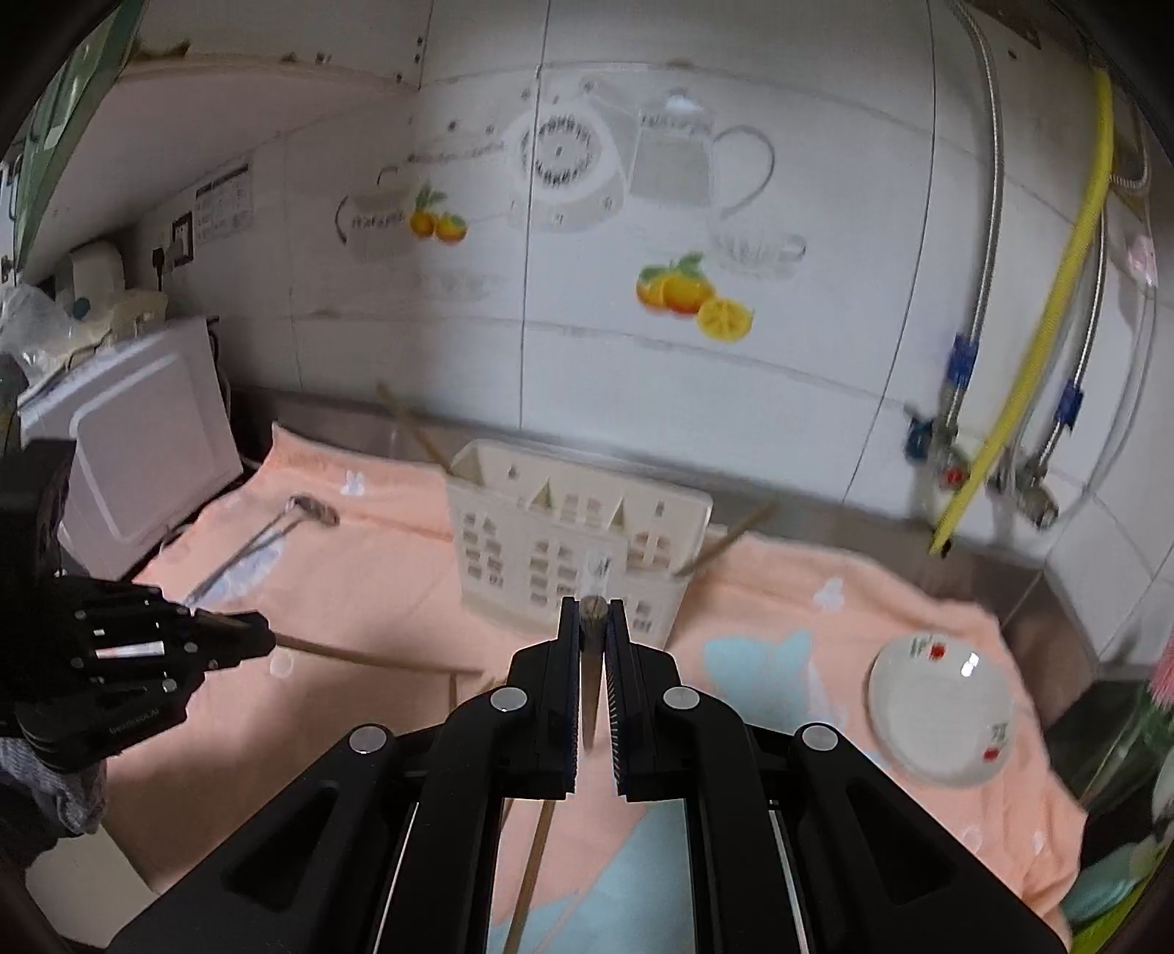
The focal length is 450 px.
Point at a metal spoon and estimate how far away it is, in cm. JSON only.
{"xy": [299, 508], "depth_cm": 47.2}
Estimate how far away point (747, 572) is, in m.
0.42
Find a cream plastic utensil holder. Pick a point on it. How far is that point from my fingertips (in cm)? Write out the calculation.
Where the fingertips would meet: pixel (588, 624), depth ≈ 12.9 cm
Cream plastic utensil holder: pixel (544, 531), depth ≈ 30.8 cm
Ahead = object depth - fingertip depth = 30.8 - 12.9 = 17.9 cm
Right of the fingertips ≈ -2.9 cm
Down from the fingertips ≈ -1.5 cm
Straight-line distance = √(ahead² + right² + down²) = √(17.9² + (-2.9)² + (-1.5)²) = 18.2 cm
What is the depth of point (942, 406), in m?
0.31
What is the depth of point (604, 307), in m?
0.36
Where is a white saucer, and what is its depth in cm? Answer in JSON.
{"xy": [939, 704], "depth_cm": 30.7}
